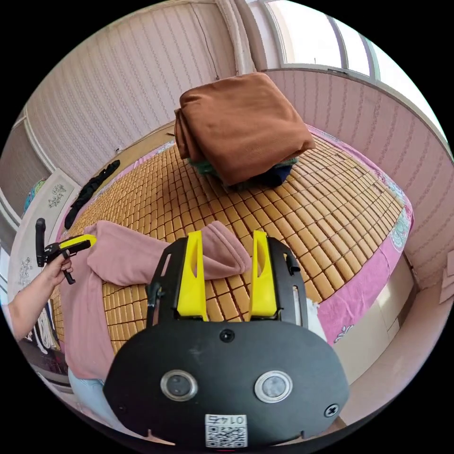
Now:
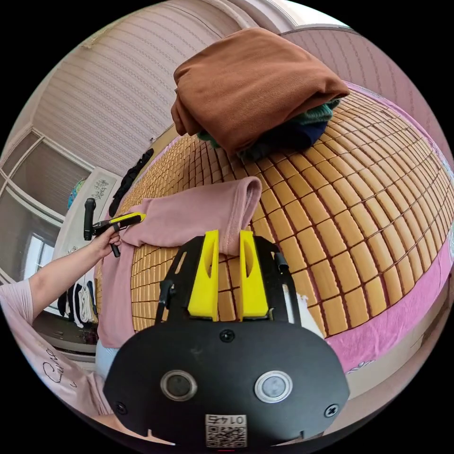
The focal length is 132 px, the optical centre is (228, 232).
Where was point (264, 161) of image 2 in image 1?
[244, 193]
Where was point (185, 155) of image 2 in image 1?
[162, 175]
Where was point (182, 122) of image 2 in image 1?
[187, 148]
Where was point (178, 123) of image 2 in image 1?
[183, 148]
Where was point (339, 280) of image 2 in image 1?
[307, 270]
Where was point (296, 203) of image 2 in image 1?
[272, 224]
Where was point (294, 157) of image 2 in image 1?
[267, 191]
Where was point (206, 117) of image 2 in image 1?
[214, 152]
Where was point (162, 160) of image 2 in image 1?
[133, 175]
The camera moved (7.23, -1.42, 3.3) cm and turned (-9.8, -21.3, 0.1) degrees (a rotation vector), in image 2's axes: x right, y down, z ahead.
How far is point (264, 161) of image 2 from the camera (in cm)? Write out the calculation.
In image 1: (244, 193)
Lens distortion: too large to triangulate
Depth ≈ 19.7 cm
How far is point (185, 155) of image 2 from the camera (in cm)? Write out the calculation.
In image 1: (162, 175)
Lens distortion: too large to triangulate
Depth ≈ 40.0 cm
